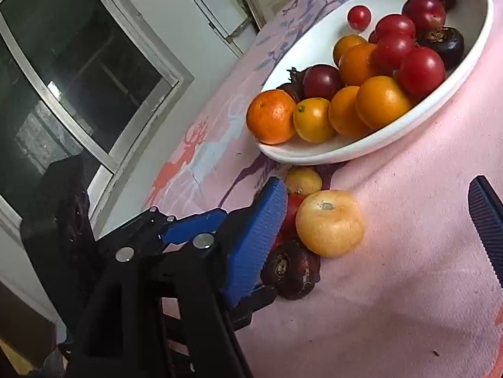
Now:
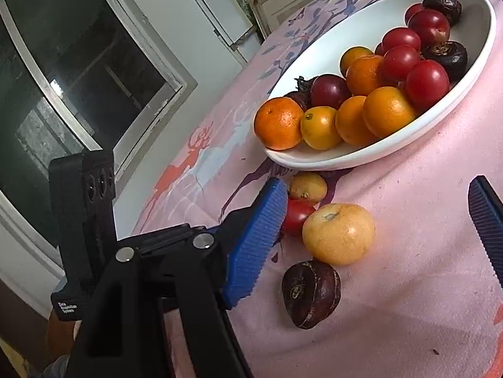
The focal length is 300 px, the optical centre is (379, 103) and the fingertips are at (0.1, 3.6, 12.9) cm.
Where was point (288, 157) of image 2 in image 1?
[281, 152]
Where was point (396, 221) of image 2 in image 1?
[393, 215]
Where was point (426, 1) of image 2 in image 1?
out of view
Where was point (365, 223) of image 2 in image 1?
[360, 216]
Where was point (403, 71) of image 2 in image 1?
[397, 60]
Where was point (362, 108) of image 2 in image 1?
[355, 99]
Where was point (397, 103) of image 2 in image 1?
[392, 93]
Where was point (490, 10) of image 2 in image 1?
out of view
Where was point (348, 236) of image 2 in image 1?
[342, 233]
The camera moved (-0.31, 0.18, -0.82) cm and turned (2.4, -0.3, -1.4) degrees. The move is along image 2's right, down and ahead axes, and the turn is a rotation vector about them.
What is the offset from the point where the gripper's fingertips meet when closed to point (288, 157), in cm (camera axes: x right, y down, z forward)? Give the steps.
In image 1: (281, 152)
Lens distortion: small
Without the rotation = (281, 152) rotated by (-2.4, 0.3, 1.4) degrees = (281, 162)
Parallax in x = 281 − 288 = -7 px, too small to triangulate
Estimated depth ≈ 23.6 cm
Right of the camera ≈ -7.5 cm
Down from the camera ≈ 4.5 cm
From the fingertips = (right, down, depth) − fingertips = (-7.5, 4.5, 23.6) − (0.1, 3.6, 12.9) = (-7.6, 0.9, 10.7) cm
Between the fingers? no
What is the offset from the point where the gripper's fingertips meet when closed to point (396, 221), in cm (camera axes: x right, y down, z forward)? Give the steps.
In image 1: (393, 215)
Lens distortion: too large to triangulate
Estimated depth ≈ 17.7 cm
Right of the camera ≈ 1.1 cm
Down from the camera ≈ 7.4 cm
From the fingertips = (right, down, depth) − fingertips = (1.1, 7.4, 17.7) − (0.1, 3.6, 12.9) = (1.0, 3.8, 4.8) cm
Between the fingers? no
